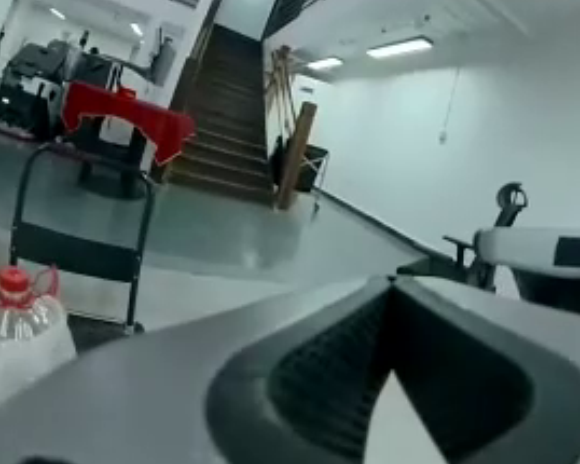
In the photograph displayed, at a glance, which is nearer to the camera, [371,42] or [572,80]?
[572,80]

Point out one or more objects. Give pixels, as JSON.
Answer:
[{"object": "jug", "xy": [16, 333]}]

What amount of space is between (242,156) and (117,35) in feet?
19.34

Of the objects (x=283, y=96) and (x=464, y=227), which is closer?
(x=464, y=227)

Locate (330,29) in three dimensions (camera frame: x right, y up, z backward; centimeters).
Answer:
(42.6, 264.5, -374.8)

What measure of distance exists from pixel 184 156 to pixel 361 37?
2985mm

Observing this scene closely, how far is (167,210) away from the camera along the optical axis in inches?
107.33

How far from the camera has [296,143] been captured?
3.64 metres

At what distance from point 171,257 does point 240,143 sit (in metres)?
2.65

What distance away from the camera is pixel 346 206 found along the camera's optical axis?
4.94 metres

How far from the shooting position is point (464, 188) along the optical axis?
286.3cm

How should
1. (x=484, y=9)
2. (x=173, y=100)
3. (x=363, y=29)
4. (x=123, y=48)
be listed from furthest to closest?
(x=123, y=48) → (x=363, y=29) → (x=173, y=100) → (x=484, y=9)

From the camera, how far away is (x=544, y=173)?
207.0 centimetres

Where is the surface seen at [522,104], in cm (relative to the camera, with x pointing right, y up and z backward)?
(203.0, 102.6, -221.8)

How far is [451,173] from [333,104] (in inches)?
129.22

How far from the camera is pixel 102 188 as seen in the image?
2679mm

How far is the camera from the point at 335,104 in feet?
18.20

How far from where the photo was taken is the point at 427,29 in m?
3.07
